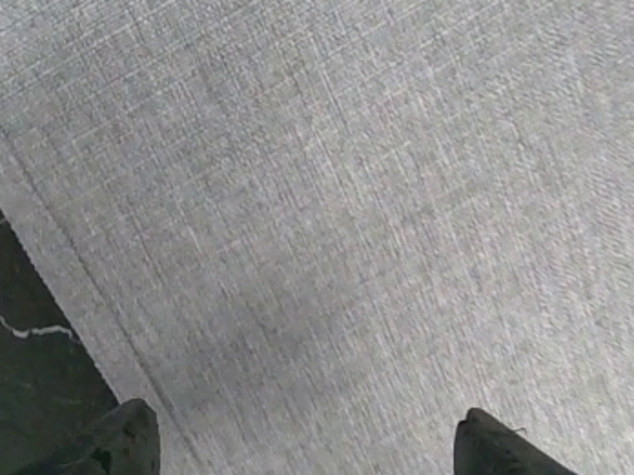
camera to point (26, 284) distance pls
(Unit: m) Roughly is fine.
Answer:
0.18 metres
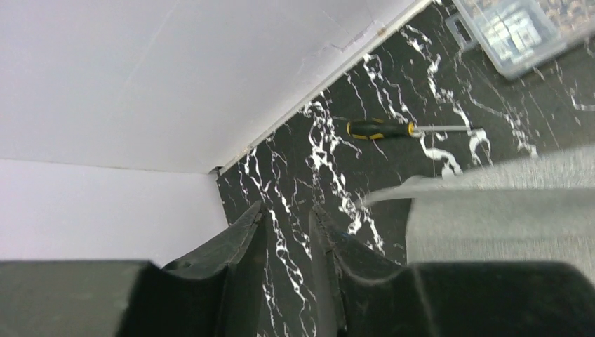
camera to point (572, 188) distance pls
(Unit: m) Roughly is fine.
Answer:
0.27 metres
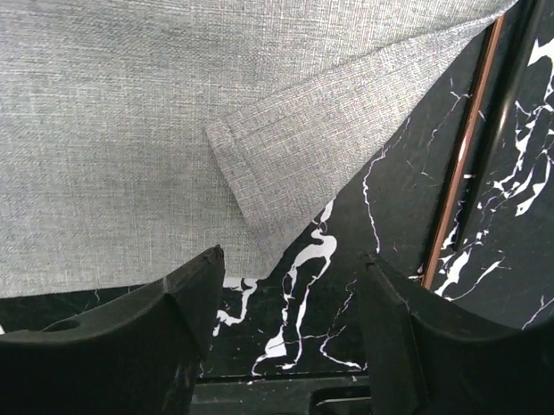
camera to point (354, 276) distance pls
(Unit: m) Roughly is fine.
Answer:
0.22 metres
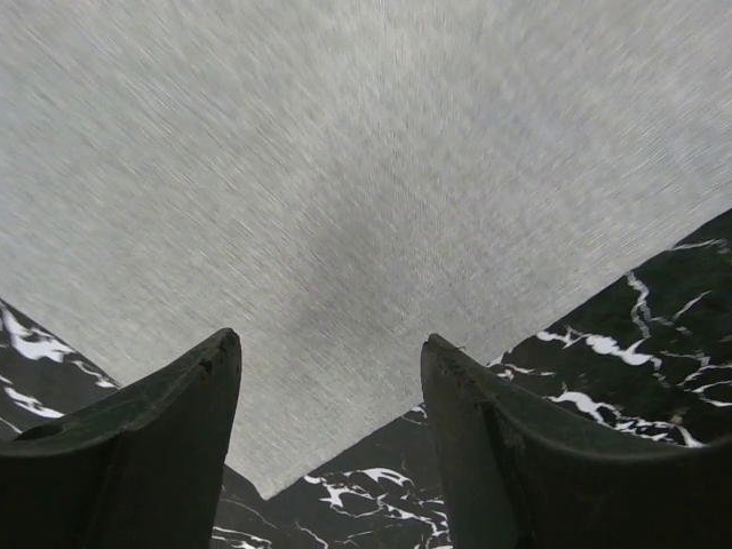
camera to point (132, 127) distance pls
(Unit: m) Roughly is fine.
Answer:
0.21 metres
